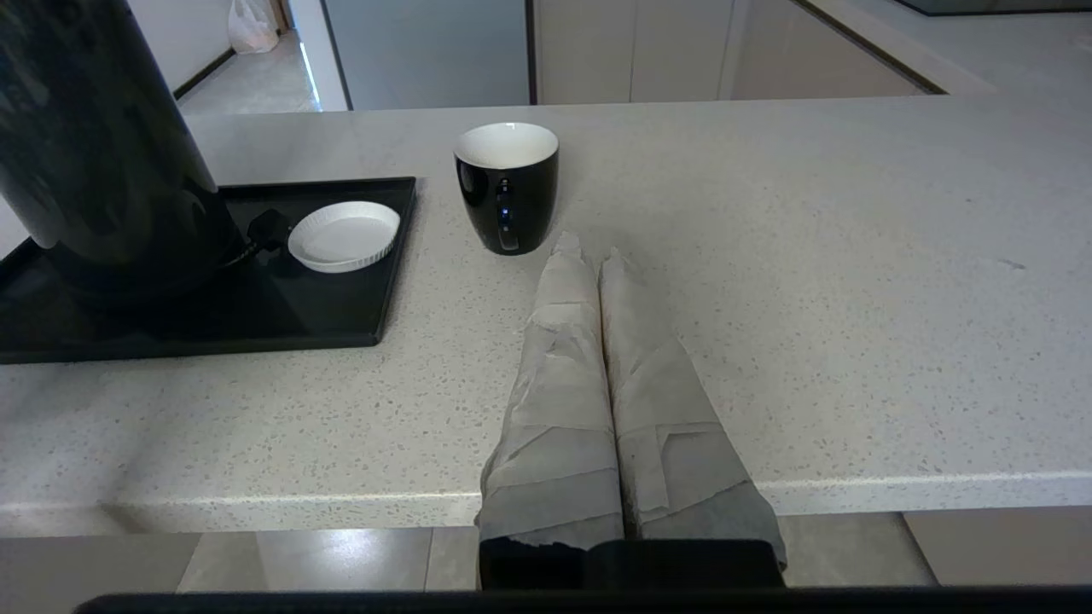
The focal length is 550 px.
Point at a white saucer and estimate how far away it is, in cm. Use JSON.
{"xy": [343, 237], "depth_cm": 51.9}
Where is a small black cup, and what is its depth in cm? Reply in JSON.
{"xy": [506, 152], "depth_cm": 50.2}
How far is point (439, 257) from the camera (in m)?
0.501
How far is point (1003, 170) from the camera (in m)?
0.614
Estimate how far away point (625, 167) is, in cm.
62.3
